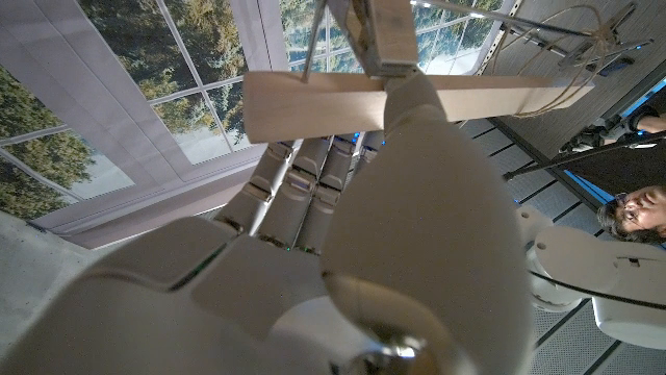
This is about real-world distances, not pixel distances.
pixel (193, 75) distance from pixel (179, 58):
3.9 cm
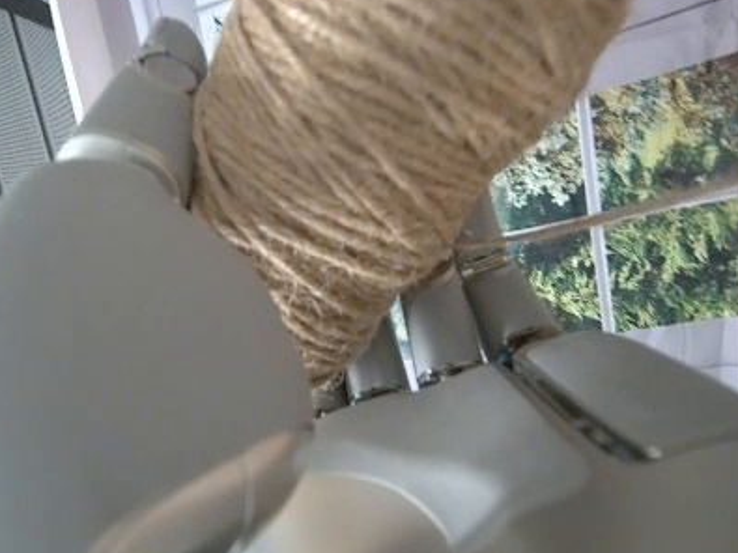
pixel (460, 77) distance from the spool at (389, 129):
1.2 cm
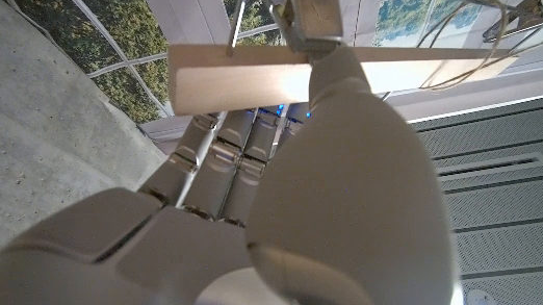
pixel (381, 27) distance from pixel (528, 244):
131.9 cm
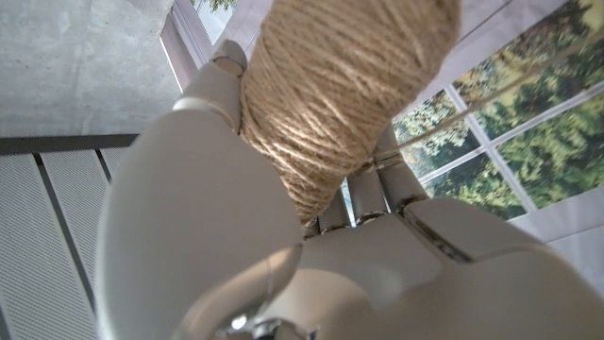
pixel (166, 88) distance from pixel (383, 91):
131.1 cm
